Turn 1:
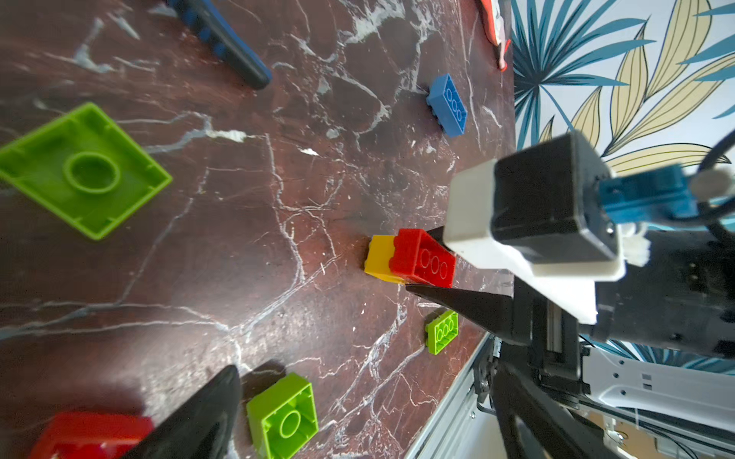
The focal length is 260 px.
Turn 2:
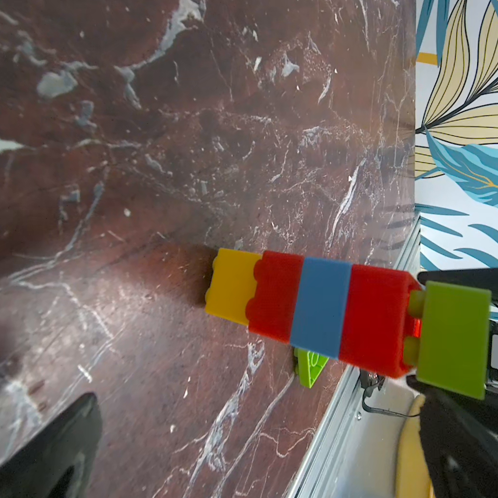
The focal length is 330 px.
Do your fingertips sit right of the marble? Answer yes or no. yes
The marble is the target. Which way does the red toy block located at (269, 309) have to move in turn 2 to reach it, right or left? left
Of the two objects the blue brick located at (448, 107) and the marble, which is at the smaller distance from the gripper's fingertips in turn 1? the marble
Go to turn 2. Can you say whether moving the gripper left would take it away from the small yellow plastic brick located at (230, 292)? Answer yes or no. no
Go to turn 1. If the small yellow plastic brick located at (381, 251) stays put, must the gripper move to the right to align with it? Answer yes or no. yes
